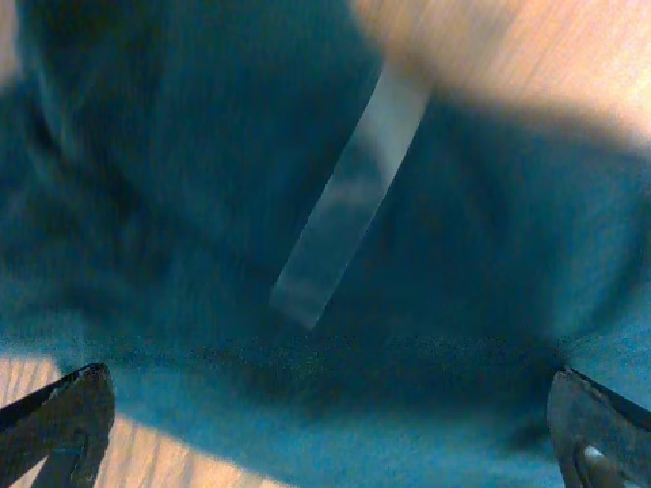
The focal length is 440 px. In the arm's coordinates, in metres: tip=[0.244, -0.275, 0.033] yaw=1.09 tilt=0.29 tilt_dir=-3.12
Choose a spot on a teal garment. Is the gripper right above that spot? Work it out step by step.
Teal garment: pixel (109, 201)
Spot straight below the gripper: (348, 333)
Gap right in the image: about -0.077 m
Gap up in the image: about 0.039 m
Image right, in the arm's axes = (cos(yaw), sin(yaw)) = (cos(1.09), sin(1.09)) = (0.462, 0.887)
Image up, in the arm's axes = (-sin(yaw), cos(yaw)) = (-0.887, 0.462)
Move = gap right * image right + gap up * image up = -0.077 * (0.462, 0.887) + 0.039 * (-0.887, 0.462) = (-0.070, -0.050) m
Goal = tip + move = (0.244, -0.275) + (-0.070, -0.050) = (0.174, -0.325) m
Length of the move = sqrt((-0.070)^2 + (-0.050)^2) = 0.086 m
Lined up (within 0.02 m)? 0.086 >= 0.02, so no
